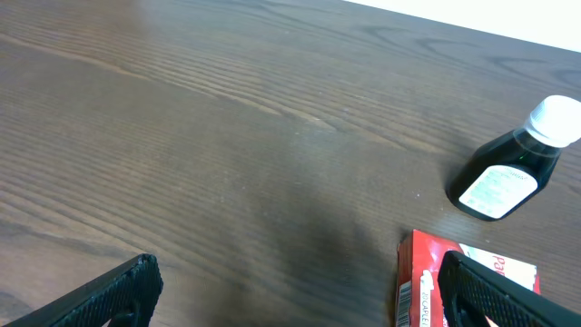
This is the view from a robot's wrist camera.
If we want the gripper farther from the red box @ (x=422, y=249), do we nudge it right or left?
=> left
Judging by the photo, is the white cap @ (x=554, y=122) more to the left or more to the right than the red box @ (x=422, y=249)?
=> right
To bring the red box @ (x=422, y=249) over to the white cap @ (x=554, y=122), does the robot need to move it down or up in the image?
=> up
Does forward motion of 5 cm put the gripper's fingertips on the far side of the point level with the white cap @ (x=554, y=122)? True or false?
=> false
